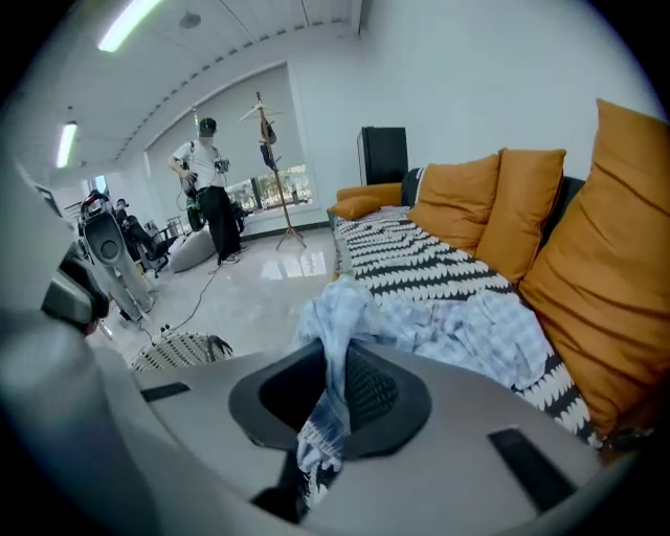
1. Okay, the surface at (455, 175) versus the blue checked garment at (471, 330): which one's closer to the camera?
blue checked garment at (471, 330)
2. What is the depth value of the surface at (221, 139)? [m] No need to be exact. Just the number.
1.8
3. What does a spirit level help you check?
Whether a surface is level or upright
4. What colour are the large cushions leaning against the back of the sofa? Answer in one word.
Orange
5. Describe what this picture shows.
A gripper holds part of a light blue checked cloth beside a sofa with a black-and-white patterned cover, while a person stands near a coat stand in the background of a bright room.
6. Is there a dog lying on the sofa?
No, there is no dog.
